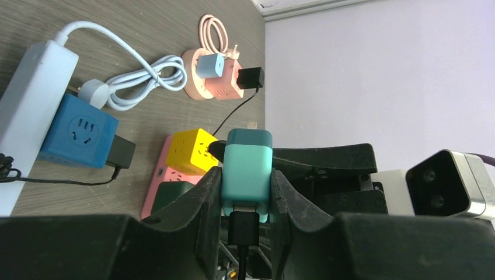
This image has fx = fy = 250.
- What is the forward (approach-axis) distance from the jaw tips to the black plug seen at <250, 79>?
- 325 millimeters
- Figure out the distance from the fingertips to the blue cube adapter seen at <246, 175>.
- 26 millimeters
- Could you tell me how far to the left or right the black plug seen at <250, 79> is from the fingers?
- 8 millimeters right
